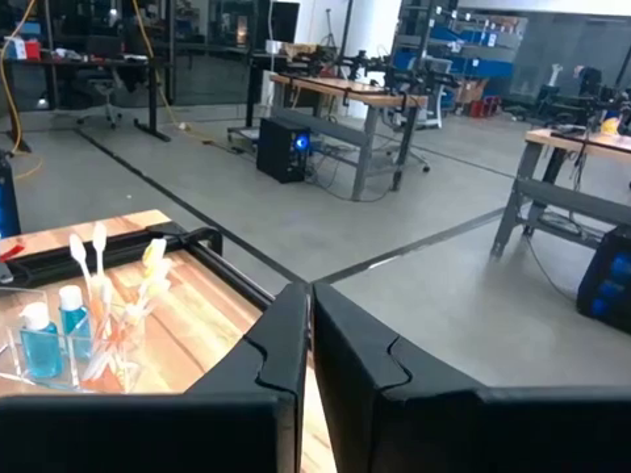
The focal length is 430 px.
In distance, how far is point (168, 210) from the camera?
2894 mm

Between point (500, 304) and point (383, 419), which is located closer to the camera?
point (383, 419)

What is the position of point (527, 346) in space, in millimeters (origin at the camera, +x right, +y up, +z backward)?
(1009, -525, -2148)

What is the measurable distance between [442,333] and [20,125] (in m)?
4.227

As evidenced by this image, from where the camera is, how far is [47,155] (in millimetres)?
3577

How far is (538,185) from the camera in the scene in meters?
2.746

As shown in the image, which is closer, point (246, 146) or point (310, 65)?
point (310, 65)

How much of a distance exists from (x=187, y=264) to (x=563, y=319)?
2.307 m

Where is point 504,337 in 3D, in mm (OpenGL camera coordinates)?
(915, -491, -2185)

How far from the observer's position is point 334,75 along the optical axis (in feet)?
12.937

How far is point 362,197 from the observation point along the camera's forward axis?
3683mm

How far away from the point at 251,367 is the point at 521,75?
6860mm

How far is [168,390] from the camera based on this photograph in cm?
47.8

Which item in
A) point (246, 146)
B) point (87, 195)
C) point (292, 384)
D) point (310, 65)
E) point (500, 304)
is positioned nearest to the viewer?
point (292, 384)

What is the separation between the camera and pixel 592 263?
2.412 metres

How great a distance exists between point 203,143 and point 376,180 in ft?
6.236

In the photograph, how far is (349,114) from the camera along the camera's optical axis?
3768mm

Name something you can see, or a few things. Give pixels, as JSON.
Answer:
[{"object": "clear stand", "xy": [54, 343]}]
